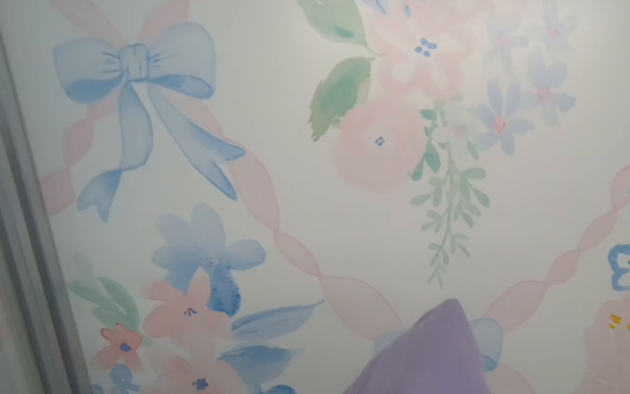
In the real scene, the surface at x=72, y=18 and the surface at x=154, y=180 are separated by 14.7 cm, point to point.
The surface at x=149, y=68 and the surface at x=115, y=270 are 19.6 cm apart.
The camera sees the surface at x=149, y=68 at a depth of 40.6 cm.
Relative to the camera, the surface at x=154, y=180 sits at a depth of 42.8 cm.
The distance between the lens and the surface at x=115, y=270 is 45.5 cm.
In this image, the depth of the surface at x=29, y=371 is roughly 45.6 cm.
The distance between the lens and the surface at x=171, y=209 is 43.0 cm.
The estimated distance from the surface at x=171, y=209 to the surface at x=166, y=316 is 11.2 cm.
